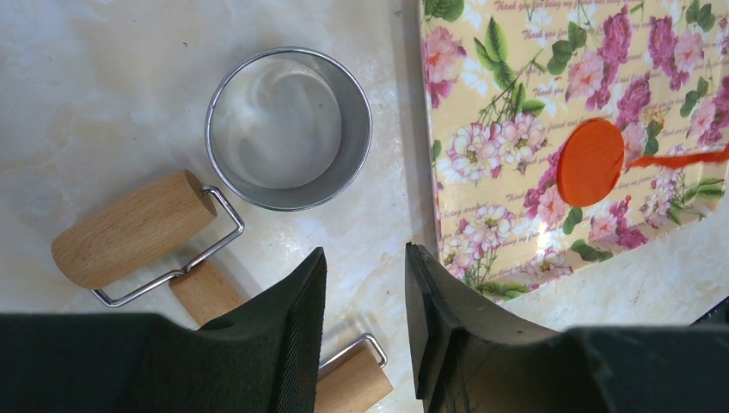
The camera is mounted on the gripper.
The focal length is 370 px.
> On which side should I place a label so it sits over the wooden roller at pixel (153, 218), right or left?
Left
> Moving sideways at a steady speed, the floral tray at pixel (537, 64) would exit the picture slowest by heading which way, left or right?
Left
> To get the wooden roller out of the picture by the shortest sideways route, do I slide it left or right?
Left
